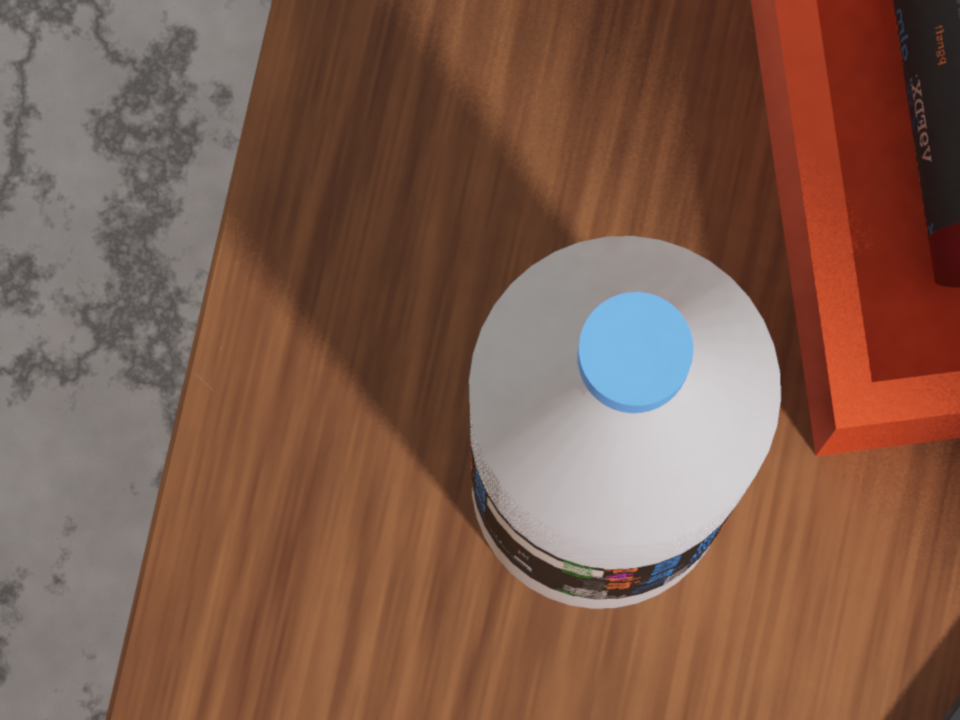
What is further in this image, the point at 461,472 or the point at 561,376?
the point at 461,472

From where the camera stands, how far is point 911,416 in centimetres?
120.8

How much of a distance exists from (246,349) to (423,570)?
0.322 ft

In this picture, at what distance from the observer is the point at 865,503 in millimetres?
1279

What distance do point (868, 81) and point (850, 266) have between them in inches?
4.21

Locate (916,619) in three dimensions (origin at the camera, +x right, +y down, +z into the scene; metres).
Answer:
(0.149, 0.089, 1.273)

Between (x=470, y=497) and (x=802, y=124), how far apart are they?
0.175 metres

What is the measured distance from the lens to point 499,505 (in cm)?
110.7

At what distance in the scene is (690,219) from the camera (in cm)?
129.3

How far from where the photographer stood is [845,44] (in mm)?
1299

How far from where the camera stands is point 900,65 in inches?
51.11

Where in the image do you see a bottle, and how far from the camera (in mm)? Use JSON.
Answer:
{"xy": [617, 417], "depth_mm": 993}

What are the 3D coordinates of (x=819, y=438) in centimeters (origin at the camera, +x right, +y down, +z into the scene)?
(11.5, 2.7, 126.2)

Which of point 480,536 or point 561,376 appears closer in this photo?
point 561,376

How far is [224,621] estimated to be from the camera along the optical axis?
1.274 meters

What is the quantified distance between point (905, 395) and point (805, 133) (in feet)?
0.302

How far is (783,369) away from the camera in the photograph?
1.286 meters
